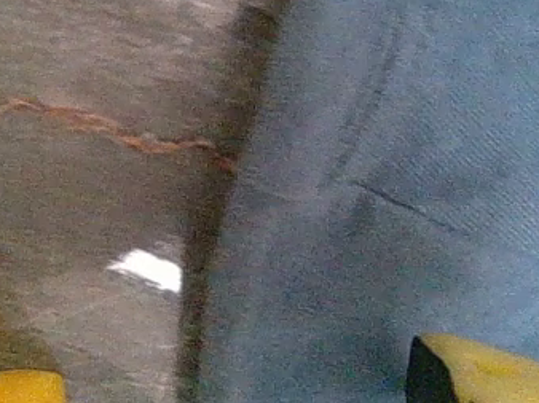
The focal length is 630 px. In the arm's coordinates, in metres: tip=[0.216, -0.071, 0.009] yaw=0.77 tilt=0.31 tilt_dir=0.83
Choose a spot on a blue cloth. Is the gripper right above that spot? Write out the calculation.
Blue cloth: at (491, 158)
Spot straight below the gripper: (227, 367)
Error right in the picture ~ 0.041 m
Error up in the picture ~ 0.029 m
Picture right, in the arm's axes = (cos(yaw), sin(yaw)) = (cos(0.77), sin(0.77)) = (0.718, 0.696)
Picture up, in the arm's axes = (-sin(yaw), cos(yaw)) = (-0.696, 0.718)
Move = error right * picture right + error up * picture up = 0.041 * (0.718, 0.696) + 0.029 * (-0.696, 0.718) = (0.009, 0.049) m
New position = tip + move = (0.216, -0.071) + (0.009, 0.049) = (0.225, -0.022) m
Distance to move = sqrt(0.009**2 + 0.049**2) = 0.050 m
Lined up (within 0.02 m)? 0.050 >= 0.02, so no
